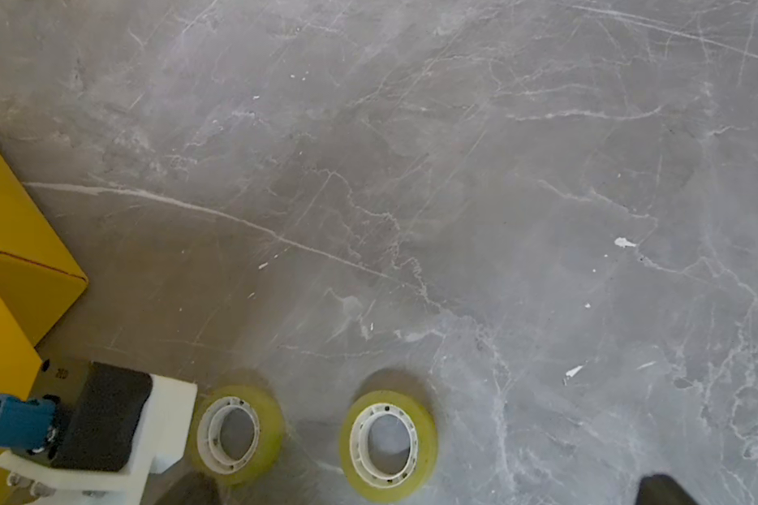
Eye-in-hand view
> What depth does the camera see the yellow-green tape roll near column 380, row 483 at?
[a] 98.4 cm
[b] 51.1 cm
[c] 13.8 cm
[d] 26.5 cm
d
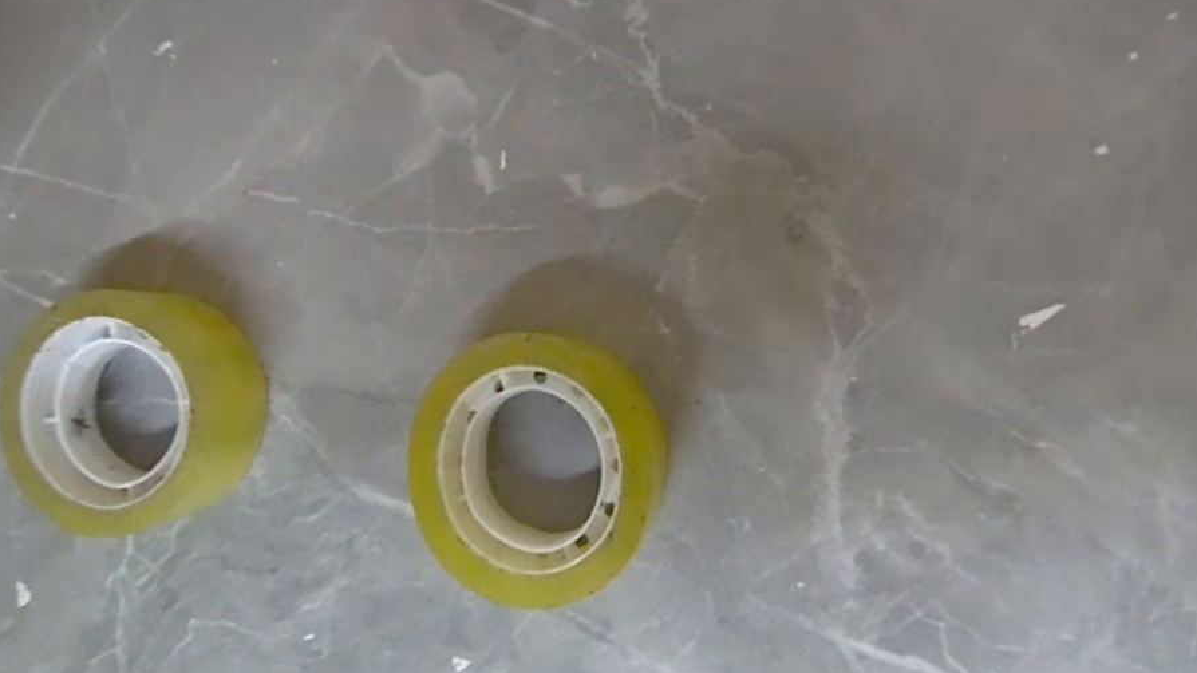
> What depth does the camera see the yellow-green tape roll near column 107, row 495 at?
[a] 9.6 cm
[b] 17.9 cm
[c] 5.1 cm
b
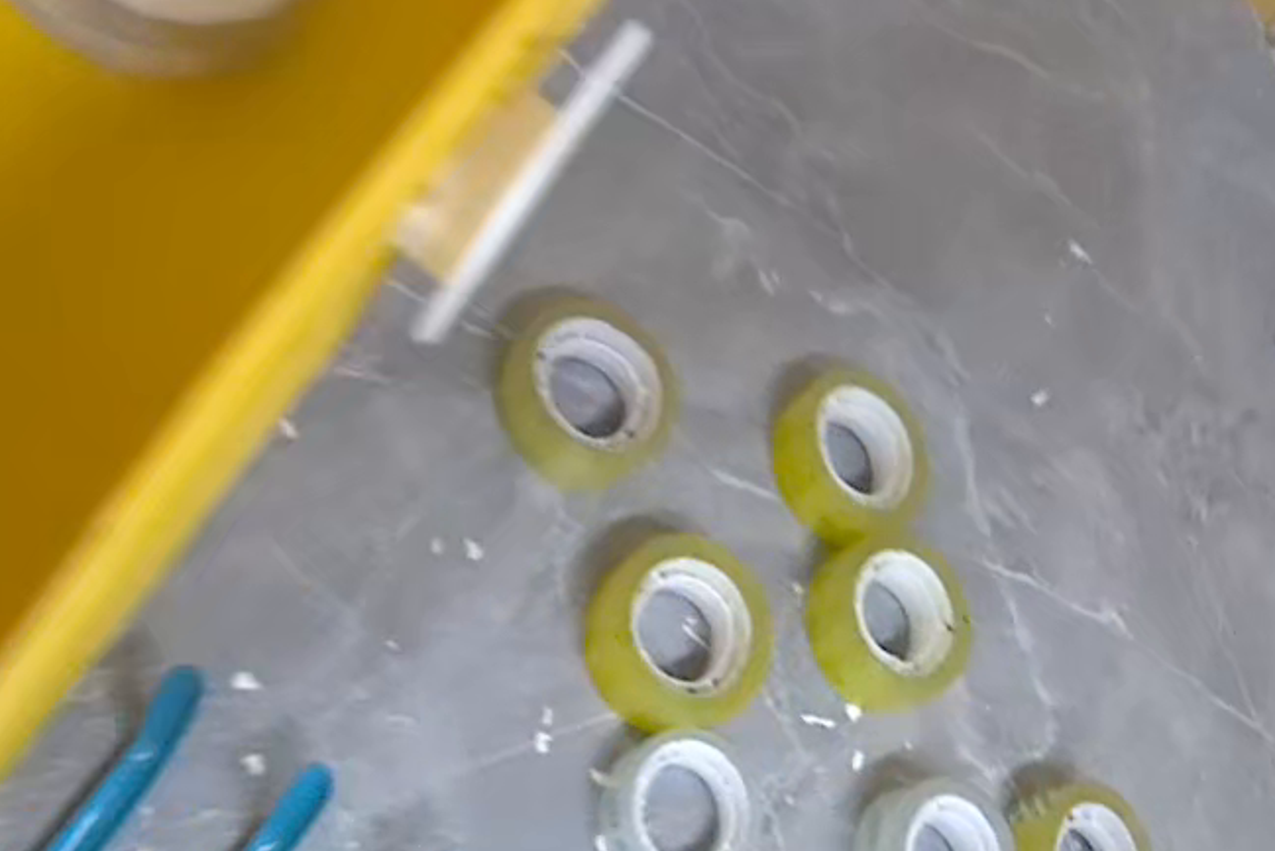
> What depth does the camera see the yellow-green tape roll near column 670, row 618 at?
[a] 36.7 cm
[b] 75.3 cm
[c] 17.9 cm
a
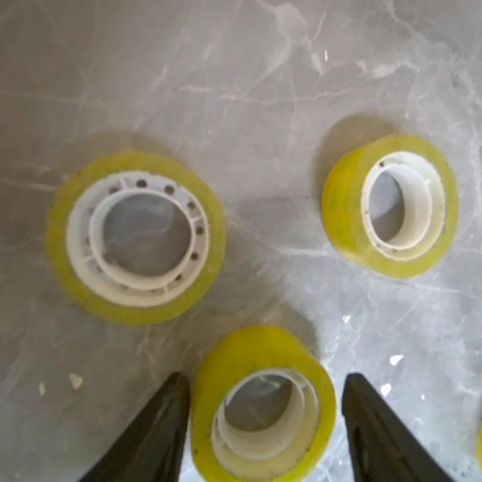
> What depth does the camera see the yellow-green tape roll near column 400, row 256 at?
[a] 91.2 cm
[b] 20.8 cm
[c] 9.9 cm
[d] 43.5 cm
c
